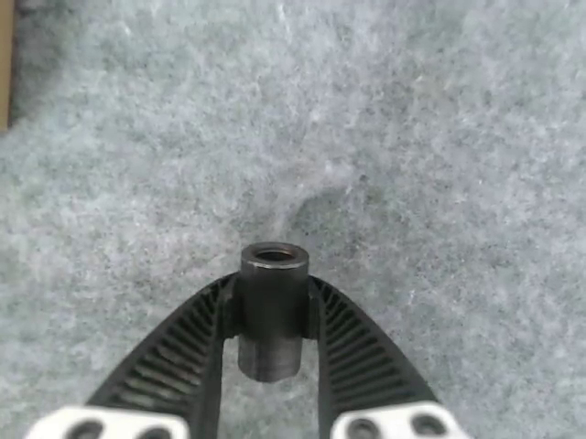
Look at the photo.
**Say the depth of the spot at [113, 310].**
~12.8 cm

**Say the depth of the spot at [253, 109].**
~13.2 cm

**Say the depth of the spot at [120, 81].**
~12.8 cm

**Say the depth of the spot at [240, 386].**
~13.2 cm

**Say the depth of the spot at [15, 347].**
~12.6 cm

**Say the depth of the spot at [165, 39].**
~13.0 cm

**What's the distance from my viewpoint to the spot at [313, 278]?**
~12.4 cm

